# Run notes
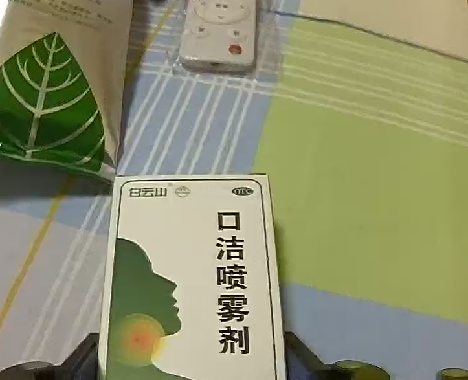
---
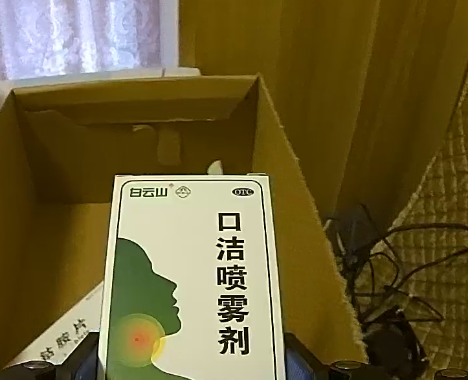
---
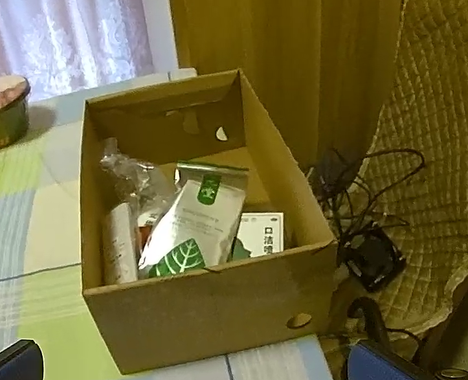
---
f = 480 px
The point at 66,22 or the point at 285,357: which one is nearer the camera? the point at 285,357
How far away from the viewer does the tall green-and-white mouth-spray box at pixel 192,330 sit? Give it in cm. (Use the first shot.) 12.6 cm
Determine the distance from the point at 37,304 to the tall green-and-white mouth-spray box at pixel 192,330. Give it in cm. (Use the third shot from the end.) 7.8 cm
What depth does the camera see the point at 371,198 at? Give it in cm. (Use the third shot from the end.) 20.6 cm
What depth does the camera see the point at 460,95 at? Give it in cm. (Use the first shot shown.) 25.1 cm
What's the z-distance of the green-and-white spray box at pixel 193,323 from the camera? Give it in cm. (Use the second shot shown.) 12.8 cm
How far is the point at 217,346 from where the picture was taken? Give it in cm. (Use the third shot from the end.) 12.4 cm
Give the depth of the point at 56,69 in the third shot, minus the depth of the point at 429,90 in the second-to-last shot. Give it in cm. 90.3 cm
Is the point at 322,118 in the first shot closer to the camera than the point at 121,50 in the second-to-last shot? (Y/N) Y
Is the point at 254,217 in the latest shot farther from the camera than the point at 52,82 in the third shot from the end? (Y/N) Y
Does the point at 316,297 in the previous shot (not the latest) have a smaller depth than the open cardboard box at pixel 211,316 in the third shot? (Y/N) Y
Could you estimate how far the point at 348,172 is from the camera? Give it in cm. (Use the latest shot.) 110.8 cm
